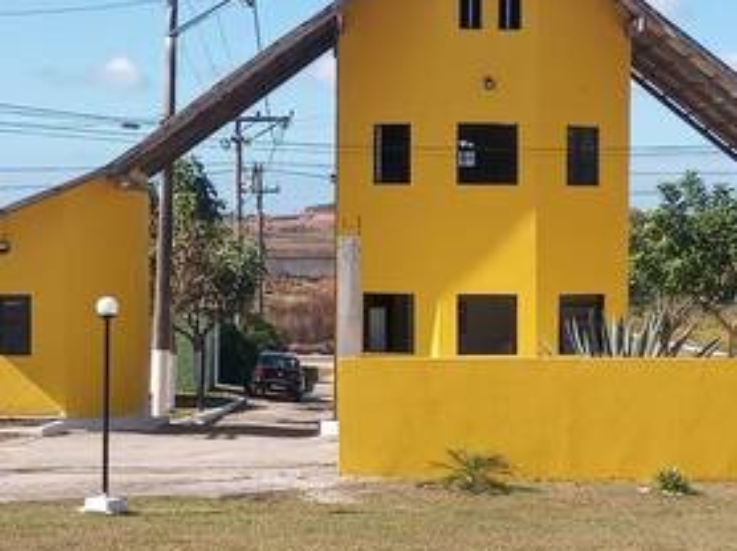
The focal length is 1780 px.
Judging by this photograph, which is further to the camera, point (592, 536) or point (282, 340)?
point (282, 340)

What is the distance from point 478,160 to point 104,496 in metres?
14.7

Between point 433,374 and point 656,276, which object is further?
point 656,276

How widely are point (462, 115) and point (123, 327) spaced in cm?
829

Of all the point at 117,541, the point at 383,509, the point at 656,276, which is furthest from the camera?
the point at 656,276

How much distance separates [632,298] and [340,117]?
1797cm

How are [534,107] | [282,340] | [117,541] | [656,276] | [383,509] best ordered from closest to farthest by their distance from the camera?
[117,541] < [383,509] < [534,107] < [656,276] < [282,340]

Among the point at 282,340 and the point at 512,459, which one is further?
the point at 282,340

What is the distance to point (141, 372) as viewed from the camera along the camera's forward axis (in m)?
36.5

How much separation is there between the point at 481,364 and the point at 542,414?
108cm

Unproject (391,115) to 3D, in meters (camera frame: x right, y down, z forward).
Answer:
(0.42, -2.95, 33.02)

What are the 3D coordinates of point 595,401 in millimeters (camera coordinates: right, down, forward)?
(3078, 1709, 24058)

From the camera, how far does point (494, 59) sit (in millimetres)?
32945

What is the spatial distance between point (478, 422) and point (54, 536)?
26.3 ft

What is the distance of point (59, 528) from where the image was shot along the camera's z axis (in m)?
18.0

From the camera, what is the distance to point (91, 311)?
35.0 meters

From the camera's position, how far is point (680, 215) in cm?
4809

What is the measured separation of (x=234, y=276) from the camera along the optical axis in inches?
1960

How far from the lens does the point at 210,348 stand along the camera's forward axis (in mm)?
47985

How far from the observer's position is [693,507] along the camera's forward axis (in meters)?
21.0

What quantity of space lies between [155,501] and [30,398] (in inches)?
543

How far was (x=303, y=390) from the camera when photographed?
49345mm

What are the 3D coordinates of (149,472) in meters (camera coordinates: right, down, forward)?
(-3.06, 2.77, 25.11)
